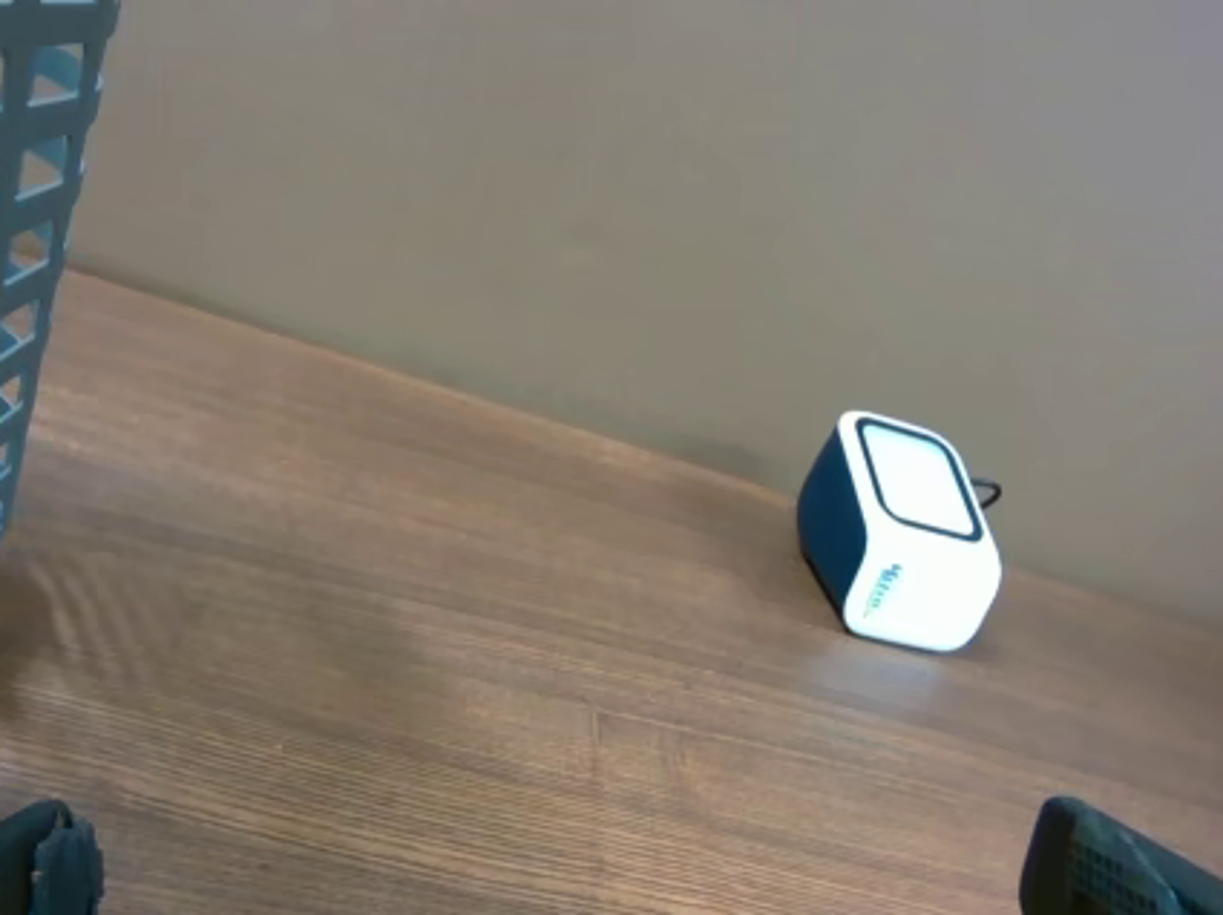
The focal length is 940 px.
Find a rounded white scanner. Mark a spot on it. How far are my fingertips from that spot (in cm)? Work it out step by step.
Where the fingertips would meet: at (549, 850), depth ~ 9.5 cm
Rounded white scanner: at (899, 551), depth ~ 49.8 cm
Forward = object depth - fingertip depth = 49.8 - 9.5 = 40.3 cm
Right of the fingertips ~ 18.2 cm
Down from the fingertips ~ -1.7 cm
Total distance = sqrt(forward**2 + right**2 + down**2) = sqrt(40.3**2 + 18.2**2 + (-1.7)**2) = 44.3 cm
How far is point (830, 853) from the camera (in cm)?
36.6
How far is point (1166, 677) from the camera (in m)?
0.610
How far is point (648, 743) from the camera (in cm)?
38.5
